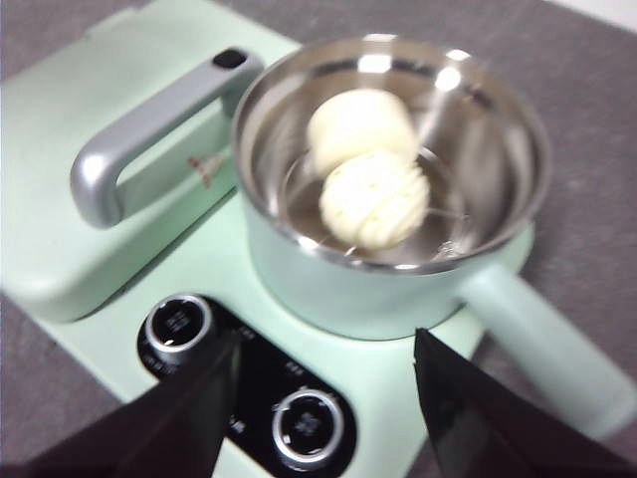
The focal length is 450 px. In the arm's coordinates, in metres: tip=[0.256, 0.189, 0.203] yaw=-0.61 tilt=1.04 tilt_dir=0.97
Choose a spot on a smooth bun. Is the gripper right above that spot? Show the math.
Smooth bun: at (358, 123)
Going straight down, the gripper lands at: (328, 447)
Error right in the picture ≈ 0.016 m
Error up in the picture ≈ 0.150 m
Picture right, in the arm's axes = (cos(yaw), sin(yaw)) = (cos(-0.61), sin(-0.61)) = (0.820, -0.573)
Picture up, in the arm's axes = (-sin(yaw), cos(yaw)) = (0.573, 0.820)
Move = error right × picture right + error up × picture up = 0.016 × (0.820, -0.573) + 0.150 × (0.573, 0.820) = (0.099, 0.114) m
Goal = tip + move = (0.256, 0.189) + (0.099, 0.114) = (0.355, 0.303) m
Distance to move = √(0.099² + 0.114²) = 0.151 m
Lined up (within 0.02 m)? 0.151 ≥ 0.02, so no
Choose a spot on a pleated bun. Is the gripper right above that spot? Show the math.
Pleated bun: at (375, 197)
Going straight down, the gripper lands at: (328, 447)
Error right in the picture ≈ 0.023 m
Error up in the picture ≈ 0.101 m
Picture right, in the arm's axes = (cos(yaw), sin(yaw)) = (cos(-0.61), sin(-0.61)) = (0.820, -0.573)
Picture up, in the arm's axes = (-sin(yaw), cos(yaw)) = (0.573, 0.820)
Move = error right × picture right + error up × picture up = 0.023 × (0.820, -0.573) + 0.101 × (0.573, 0.820) = (0.077, 0.070) m
Goal = tip + move = (0.256, 0.189) + (0.077, 0.070) = (0.333, 0.259) m
Distance to move = √(0.077² + 0.070²) = 0.104 m
Lined up (within 0.02 m)? 0.104 ≥ 0.02, so no
